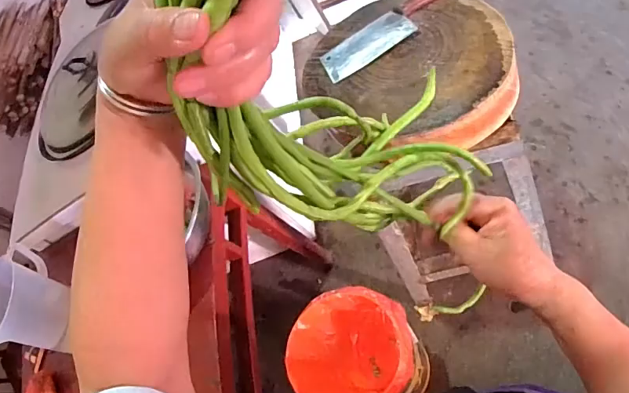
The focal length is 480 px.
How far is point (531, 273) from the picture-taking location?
0.350 metres

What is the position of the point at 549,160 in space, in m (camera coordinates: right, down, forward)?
(0.752, -0.137, 1.441)

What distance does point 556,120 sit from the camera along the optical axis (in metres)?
1.513

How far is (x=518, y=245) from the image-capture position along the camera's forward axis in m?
0.357

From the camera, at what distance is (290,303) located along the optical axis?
1755mm

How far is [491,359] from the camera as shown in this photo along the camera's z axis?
1.273 meters

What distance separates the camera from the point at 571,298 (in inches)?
13.25

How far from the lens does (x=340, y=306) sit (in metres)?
1.153

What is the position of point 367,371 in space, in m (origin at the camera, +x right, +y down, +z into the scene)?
(0.136, 0.473, 1.250)

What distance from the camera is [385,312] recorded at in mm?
1089

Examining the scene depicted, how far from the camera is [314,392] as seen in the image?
113.2 centimetres

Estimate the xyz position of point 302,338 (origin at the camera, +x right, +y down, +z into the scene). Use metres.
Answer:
(-0.036, 0.351, 1.175)
